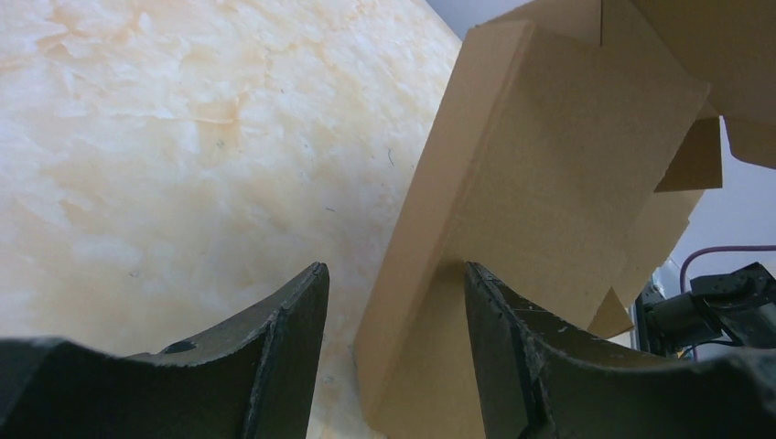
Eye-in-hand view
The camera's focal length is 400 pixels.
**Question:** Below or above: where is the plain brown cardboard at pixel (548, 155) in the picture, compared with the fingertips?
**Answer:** The plain brown cardboard at pixel (548, 155) appears above the fingertips in the picture.

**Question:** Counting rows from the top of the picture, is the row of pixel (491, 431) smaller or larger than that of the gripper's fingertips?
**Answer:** The row number is larger for pixel (491, 431).

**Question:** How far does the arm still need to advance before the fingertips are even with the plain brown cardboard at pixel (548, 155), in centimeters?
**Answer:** Around 2.9 cm forward.

